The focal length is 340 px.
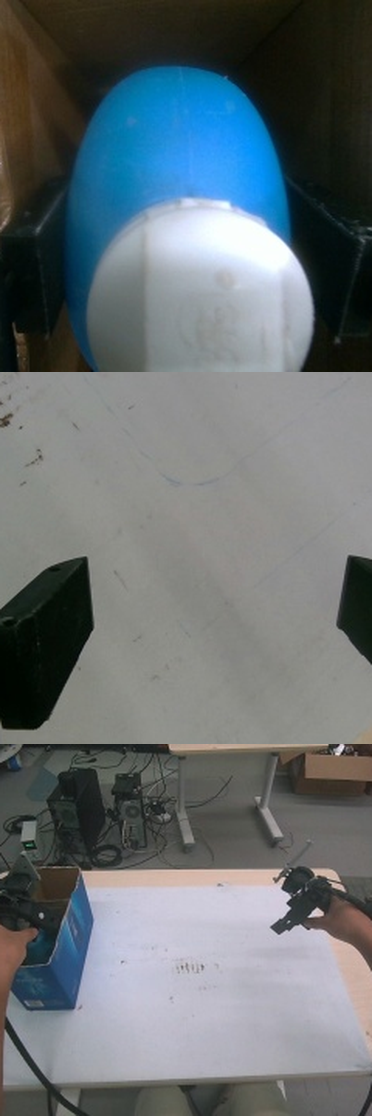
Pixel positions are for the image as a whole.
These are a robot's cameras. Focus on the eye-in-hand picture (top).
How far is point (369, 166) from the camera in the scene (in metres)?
0.09

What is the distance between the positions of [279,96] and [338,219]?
0.07 m

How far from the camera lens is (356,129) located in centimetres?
9.6

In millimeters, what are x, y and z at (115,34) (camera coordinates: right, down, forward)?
(-27, -57, 125)

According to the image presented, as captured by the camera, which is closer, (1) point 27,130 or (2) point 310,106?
(1) point 27,130

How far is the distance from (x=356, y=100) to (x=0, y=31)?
9.4cm

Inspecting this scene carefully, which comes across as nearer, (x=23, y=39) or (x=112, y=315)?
(x=112, y=315)

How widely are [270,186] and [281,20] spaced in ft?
0.27

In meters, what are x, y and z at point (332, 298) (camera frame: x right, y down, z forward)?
(0.031, 0.024, 0.076)

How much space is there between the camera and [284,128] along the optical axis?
4.98 inches

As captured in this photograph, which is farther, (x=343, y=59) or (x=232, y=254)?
(x=343, y=59)

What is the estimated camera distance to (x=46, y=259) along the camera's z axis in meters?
0.07

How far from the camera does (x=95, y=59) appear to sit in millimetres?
144

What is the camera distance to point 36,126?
0.10 metres

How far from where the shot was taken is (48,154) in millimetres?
104

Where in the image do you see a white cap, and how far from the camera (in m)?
(181, 232), 0.060 m

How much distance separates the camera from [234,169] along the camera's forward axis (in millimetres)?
76
